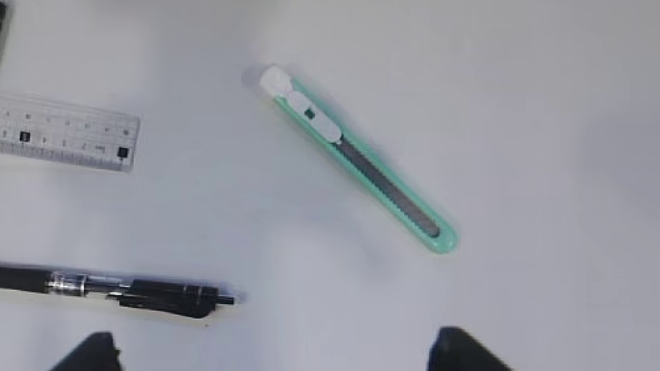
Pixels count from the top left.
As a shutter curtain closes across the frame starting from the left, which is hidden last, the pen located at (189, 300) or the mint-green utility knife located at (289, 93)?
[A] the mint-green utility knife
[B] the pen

[A] the mint-green utility knife

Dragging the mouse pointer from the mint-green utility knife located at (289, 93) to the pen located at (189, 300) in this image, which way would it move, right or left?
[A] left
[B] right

[A] left

